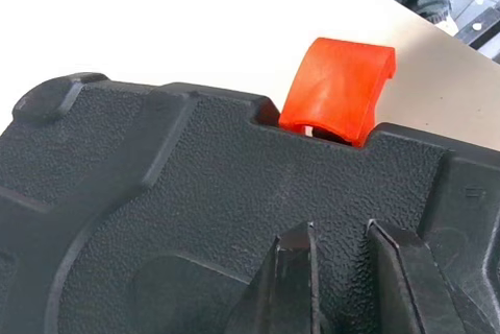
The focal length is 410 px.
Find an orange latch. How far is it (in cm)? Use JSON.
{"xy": [342, 77], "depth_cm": 13.2}
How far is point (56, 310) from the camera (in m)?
0.11
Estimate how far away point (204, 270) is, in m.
0.11
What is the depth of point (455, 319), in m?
0.07
